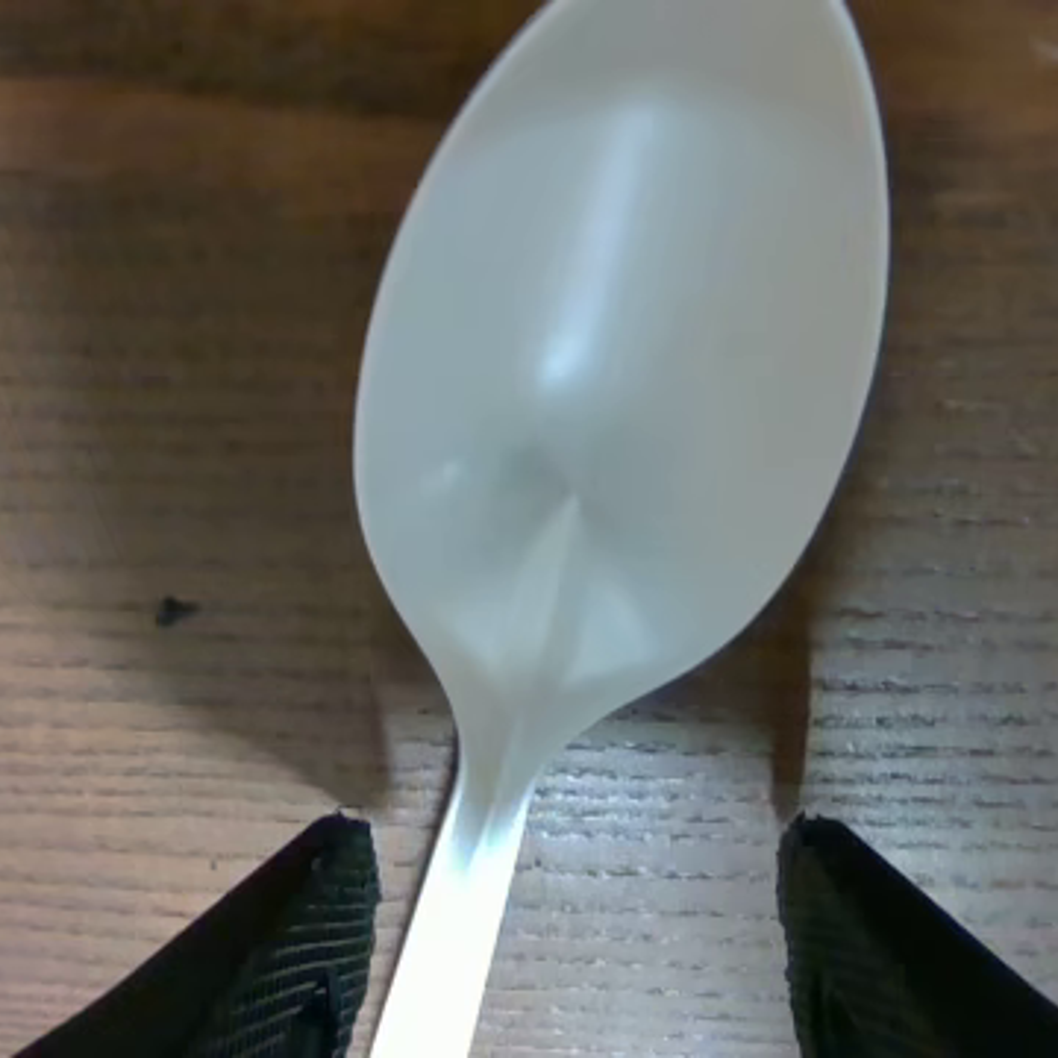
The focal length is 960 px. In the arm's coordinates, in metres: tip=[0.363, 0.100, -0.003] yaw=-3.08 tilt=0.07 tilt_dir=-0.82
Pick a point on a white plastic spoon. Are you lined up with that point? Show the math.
White plastic spoon: pixel (621, 357)
Where the gripper would land: (560, 809)
Offset right in the image ≈ 0.005 m
Offset up in the image ≈ 0.050 m
Image right, in the arm's axes = (cos(yaw), sin(yaw)) = (cos(-3.08), sin(-3.08)) = (-0.998, -0.062)
Image up, in the arm's axes = (-sin(yaw), cos(yaw)) = (0.062, -0.998)
Move = offset right × image right + offset up × image up = 0.005 × (-0.998, -0.062) + 0.050 × (0.062, -0.998) = (-0.002, -0.050) m
New position = tip + move = (0.363, 0.100) + (-0.002, -0.050) = (0.361, 0.050) m
Distance to move = √((-0.002)² + (-0.050)²) = 0.050 m
Lined up (within 0.02 m)? 0.050 ≥ 0.02, so no
